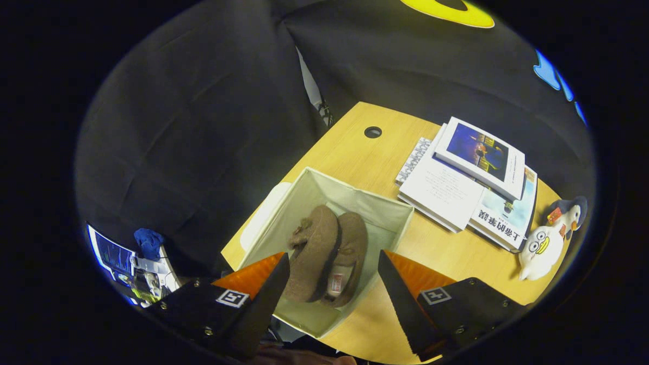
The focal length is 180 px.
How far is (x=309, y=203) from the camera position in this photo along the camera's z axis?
370 millimetres

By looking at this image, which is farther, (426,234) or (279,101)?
(279,101)

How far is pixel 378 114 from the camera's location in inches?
24.22

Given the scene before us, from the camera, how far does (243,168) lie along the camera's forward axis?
0.893 m

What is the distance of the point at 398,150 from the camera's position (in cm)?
49.8

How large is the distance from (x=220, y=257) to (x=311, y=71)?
139.6 centimetres

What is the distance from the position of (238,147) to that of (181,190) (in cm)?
39.2

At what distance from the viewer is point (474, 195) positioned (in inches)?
11.15

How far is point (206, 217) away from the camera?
2.831 ft

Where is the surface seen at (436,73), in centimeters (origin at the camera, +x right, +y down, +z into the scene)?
(33.1, -38.8, 36.2)

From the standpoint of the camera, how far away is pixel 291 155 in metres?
1.057

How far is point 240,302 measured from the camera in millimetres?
62

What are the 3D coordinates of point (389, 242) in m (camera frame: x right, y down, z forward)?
(0.146, 0.157, 0.363)

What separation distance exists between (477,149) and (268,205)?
588 mm

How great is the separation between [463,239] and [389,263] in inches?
13.40

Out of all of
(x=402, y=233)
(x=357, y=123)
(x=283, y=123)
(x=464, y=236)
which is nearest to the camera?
(x=402, y=233)

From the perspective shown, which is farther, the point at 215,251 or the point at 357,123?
the point at 215,251

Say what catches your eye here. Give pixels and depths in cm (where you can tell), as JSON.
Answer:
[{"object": "open storage box", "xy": [387, 221], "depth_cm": 32.7}, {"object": "wooden bench", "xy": [357, 156], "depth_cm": 53.5}, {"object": "plush duck", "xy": [545, 243]}]
